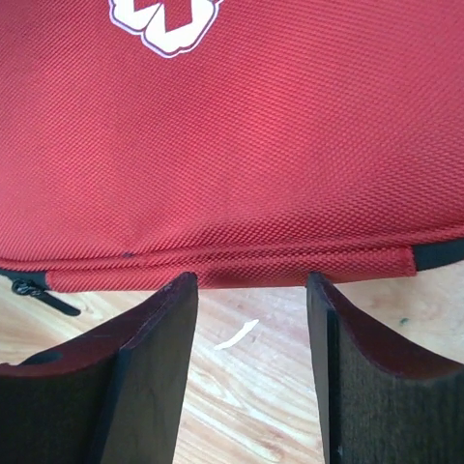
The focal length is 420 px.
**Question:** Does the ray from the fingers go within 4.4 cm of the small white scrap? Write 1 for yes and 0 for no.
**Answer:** 0

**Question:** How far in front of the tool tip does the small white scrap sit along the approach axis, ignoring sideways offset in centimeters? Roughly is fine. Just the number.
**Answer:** 3

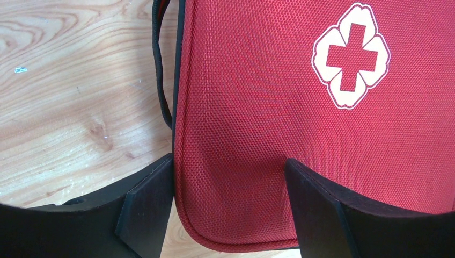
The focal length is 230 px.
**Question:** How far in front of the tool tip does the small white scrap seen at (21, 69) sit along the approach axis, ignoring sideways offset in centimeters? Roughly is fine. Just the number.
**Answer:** 8

